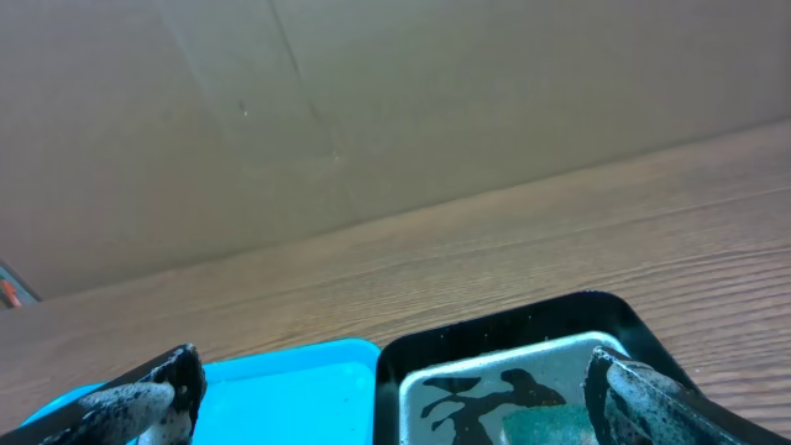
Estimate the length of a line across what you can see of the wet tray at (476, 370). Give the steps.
True size ≈ 19.5 cm
Opposite edges: (375, 409), (655, 338)
Size in pixels = sqrt((655 - 375)^2 + (409 - 338)^2) = 289 px
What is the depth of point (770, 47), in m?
0.489
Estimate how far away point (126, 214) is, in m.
0.711
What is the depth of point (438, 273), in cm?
46.5
